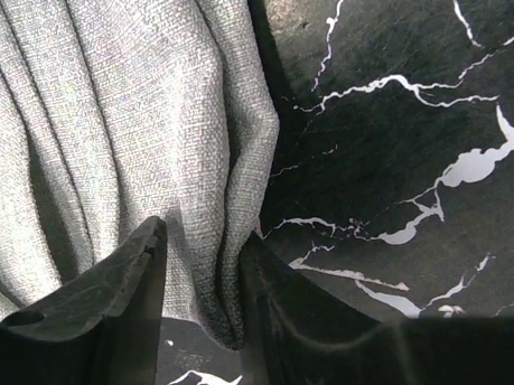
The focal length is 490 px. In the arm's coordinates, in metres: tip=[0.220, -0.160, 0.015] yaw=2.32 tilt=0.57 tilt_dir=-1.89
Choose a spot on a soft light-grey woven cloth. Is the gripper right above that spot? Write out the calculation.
Soft light-grey woven cloth: at (20, 34)
Going straight down, the gripper lands at: (197, 227)
Error right in the picture ≈ -0.056 m
Error up in the picture ≈ 0.056 m
Picture right, in the arm's axes = (cos(yaw), sin(yaw)) = (cos(2.32), sin(2.32)) = (-0.681, 0.732)
Picture up, in the arm's axes = (-sin(yaw), cos(yaw)) = (-0.732, -0.681)
Move = error right × picture right + error up × picture up = -0.056 × (-0.681, 0.732) + 0.056 × (-0.732, -0.681) = (-0.003, -0.079) m
New position = tip + move = (0.220, -0.160) + (-0.003, -0.079) = (0.217, -0.239) m
Length of the move = √((-0.003)² + (-0.079)²) = 0.079 m
Lined up (within 0.02 m)? 0.079 ≥ 0.02, so no
